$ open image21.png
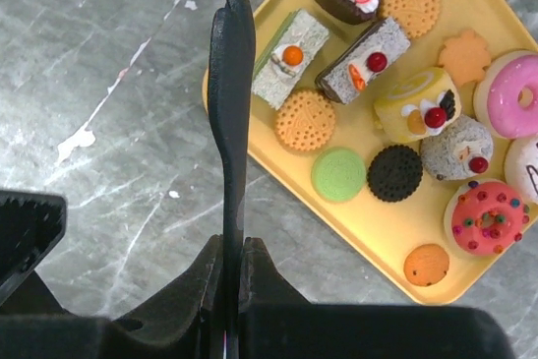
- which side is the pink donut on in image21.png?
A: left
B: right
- B
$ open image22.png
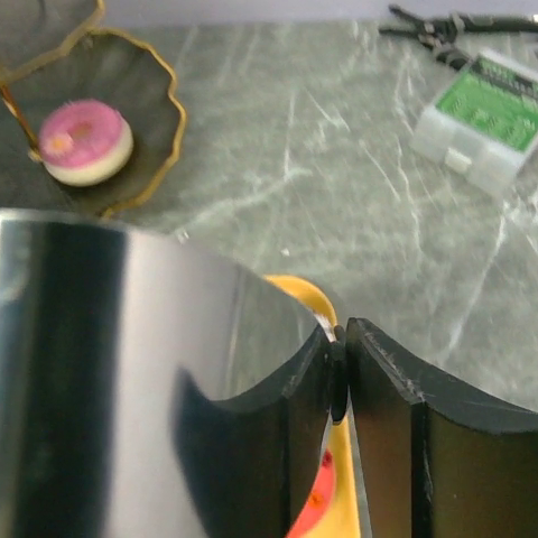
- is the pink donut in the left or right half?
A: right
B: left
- B
